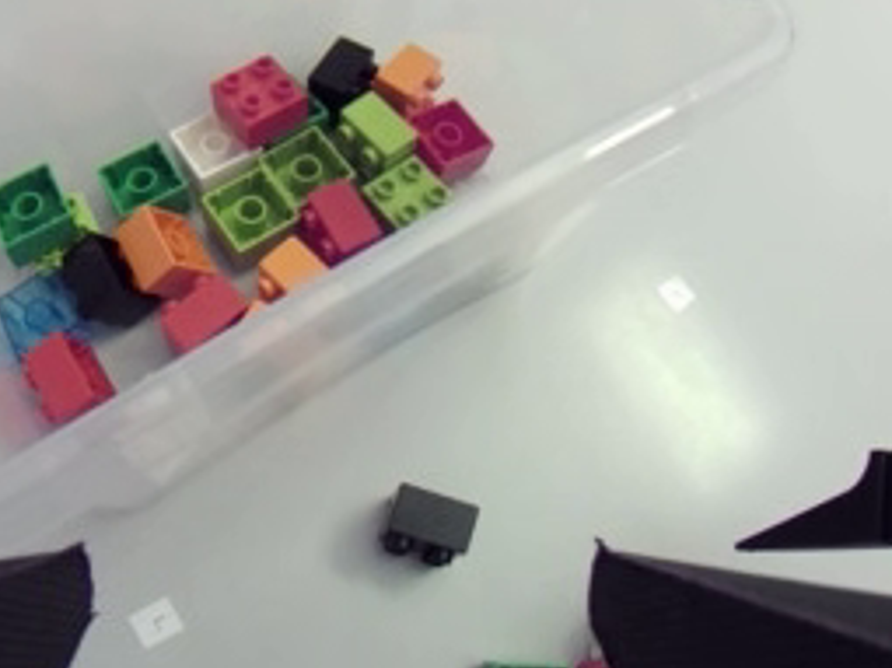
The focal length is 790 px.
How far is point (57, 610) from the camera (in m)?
0.094
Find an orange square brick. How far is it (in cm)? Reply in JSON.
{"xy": [166, 253], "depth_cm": 30.8}
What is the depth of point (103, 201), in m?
0.345
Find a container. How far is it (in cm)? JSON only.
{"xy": [8, 36], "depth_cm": 25.0}
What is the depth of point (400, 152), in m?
0.341
